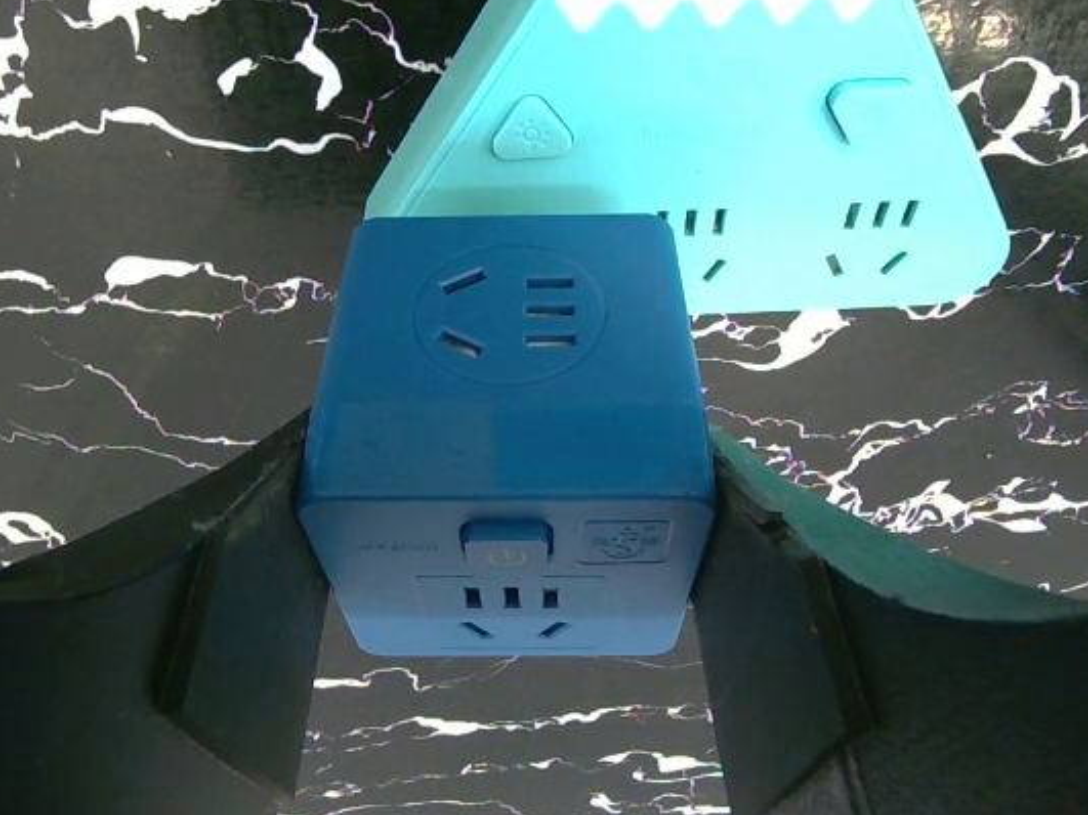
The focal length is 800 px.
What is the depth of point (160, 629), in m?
0.071
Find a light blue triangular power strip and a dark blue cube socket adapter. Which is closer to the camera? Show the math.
Light blue triangular power strip: pixel (728, 144), depth ≈ 16.0 cm
Dark blue cube socket adapter: pixel (507, 431), depth ≈ 11.6 cm
Compare the depths: 11.6 < 16.0
Answer: dark blue cube socket adapter
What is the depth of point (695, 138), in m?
0.159
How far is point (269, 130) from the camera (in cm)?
19.7
